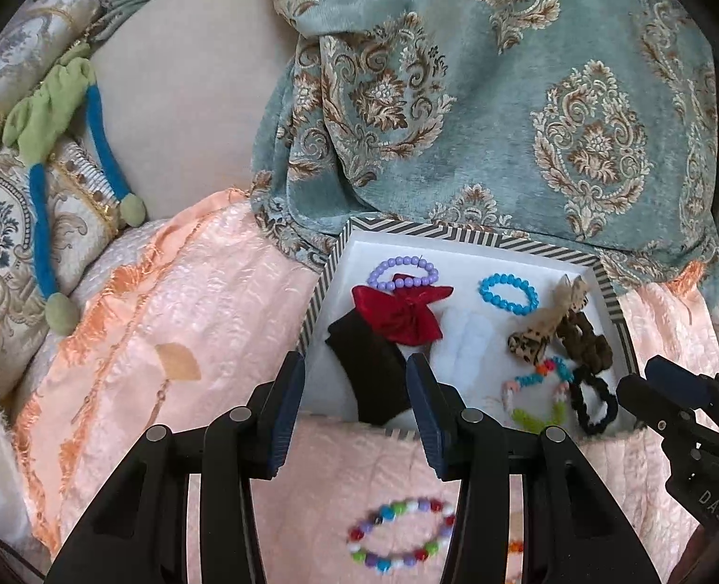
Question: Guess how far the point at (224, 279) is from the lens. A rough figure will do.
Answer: Its depth is about 32 cm.

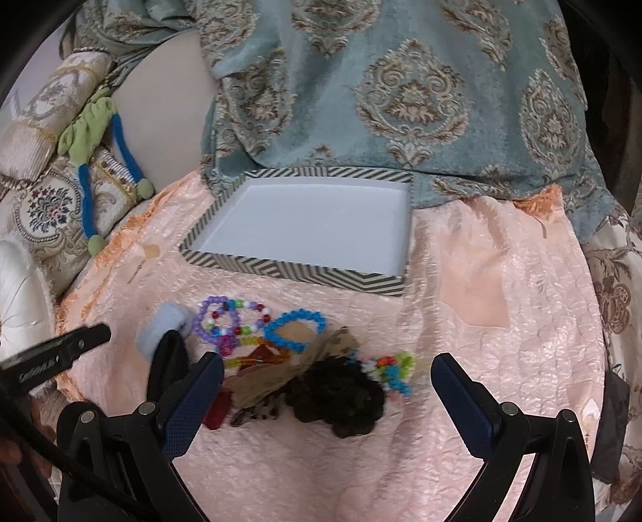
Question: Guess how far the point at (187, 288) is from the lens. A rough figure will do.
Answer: Its depth is about 32 cm.

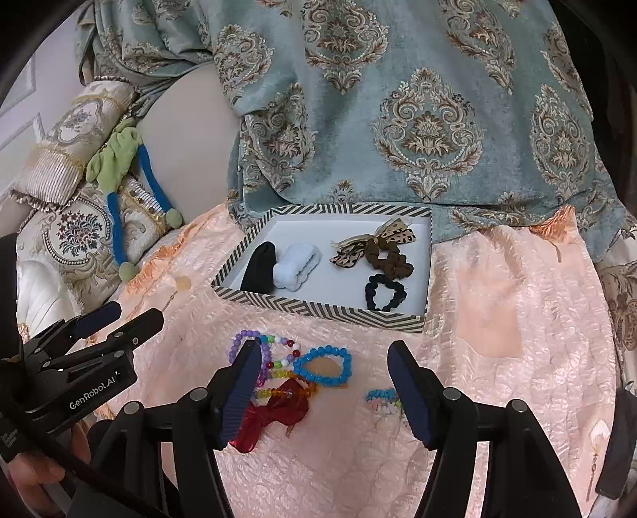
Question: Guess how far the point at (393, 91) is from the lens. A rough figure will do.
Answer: Its depth is about 34 cm.

